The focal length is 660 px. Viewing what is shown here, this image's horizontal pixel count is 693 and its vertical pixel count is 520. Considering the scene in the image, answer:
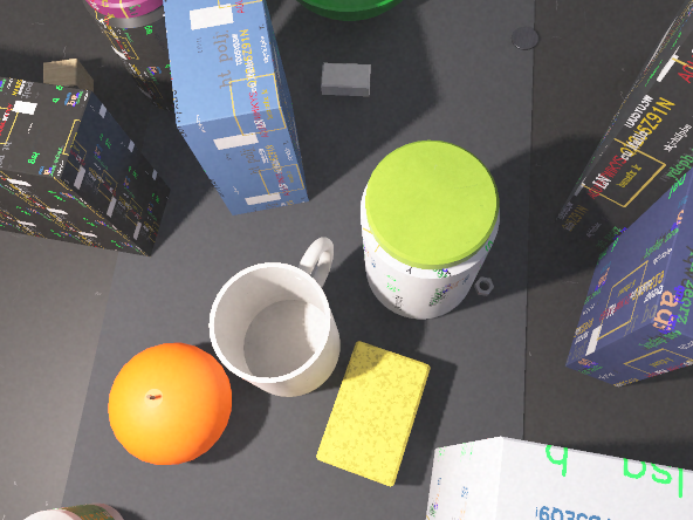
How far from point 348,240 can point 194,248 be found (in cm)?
12.5

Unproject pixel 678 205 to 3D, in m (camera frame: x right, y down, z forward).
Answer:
(0.184, -0.030, 0.363)

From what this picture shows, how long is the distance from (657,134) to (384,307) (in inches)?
9.35

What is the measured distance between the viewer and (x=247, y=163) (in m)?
0.463

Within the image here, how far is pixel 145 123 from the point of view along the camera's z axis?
579mm

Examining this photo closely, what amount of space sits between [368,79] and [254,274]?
8.56 inches

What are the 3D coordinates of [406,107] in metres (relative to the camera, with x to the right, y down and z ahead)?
(0.052, -0.132, 0.569)

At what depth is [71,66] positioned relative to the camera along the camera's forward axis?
0.558 metres

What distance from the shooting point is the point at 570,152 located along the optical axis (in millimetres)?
550

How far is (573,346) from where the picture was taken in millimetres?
498

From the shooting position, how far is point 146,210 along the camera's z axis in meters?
0.518

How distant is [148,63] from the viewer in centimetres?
50.3

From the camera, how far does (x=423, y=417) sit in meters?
0.495

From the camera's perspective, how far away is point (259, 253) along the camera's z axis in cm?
53.8

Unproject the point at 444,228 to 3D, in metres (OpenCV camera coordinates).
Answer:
(0.056, -0.018, 0.381)
